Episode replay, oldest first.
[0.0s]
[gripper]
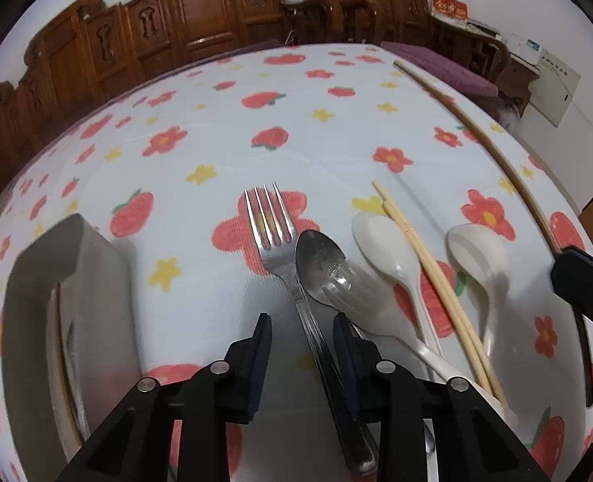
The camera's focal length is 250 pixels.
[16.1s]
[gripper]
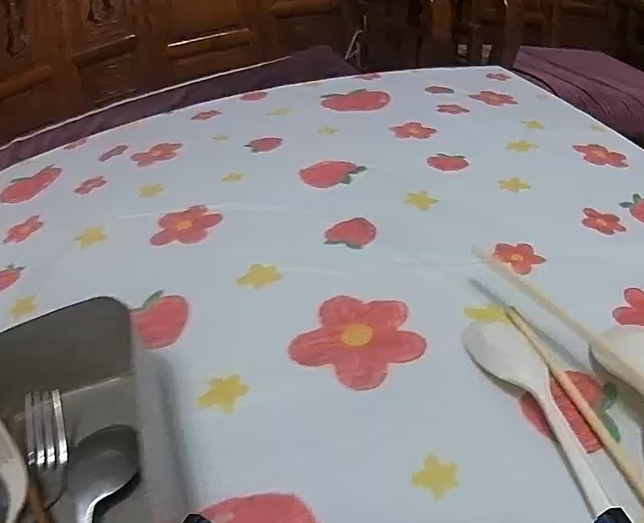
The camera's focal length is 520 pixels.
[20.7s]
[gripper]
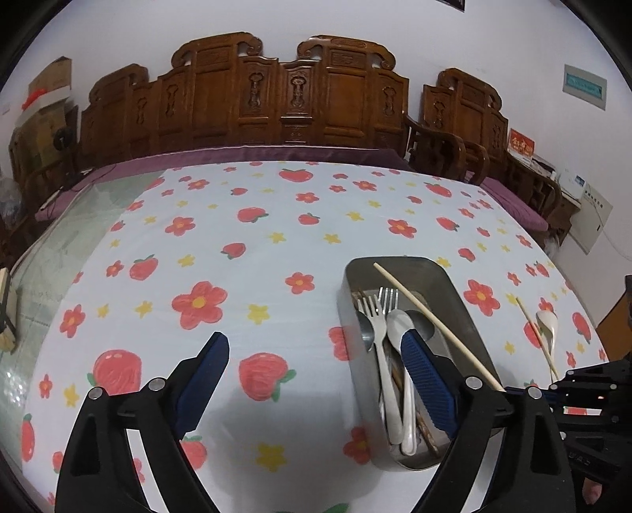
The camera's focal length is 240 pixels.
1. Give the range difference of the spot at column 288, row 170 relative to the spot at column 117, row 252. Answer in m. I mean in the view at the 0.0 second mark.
0.053 m
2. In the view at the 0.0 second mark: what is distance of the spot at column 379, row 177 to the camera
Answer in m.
0.185 m
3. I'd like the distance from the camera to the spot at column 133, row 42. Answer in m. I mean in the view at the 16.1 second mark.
1.130 m
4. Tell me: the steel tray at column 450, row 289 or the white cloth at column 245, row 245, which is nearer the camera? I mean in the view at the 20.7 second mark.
the steel tray
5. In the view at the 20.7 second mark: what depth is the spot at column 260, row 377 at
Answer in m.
0.206 m
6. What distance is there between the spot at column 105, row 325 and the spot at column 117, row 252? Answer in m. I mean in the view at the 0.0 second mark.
0.059 m
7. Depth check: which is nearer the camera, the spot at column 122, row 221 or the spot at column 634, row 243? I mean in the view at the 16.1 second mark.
the spot at column 634, row 243
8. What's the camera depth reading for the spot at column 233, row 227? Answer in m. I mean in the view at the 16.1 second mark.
0.379 m
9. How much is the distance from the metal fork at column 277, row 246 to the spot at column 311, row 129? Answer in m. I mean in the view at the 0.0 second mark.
0.135 m
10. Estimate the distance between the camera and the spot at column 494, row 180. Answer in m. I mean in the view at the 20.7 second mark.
1.152 m
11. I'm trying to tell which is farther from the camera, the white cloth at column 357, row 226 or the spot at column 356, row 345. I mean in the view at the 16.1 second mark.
the white cloth at column 357, row 226
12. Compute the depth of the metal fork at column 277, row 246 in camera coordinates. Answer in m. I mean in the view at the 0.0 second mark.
0.153 m
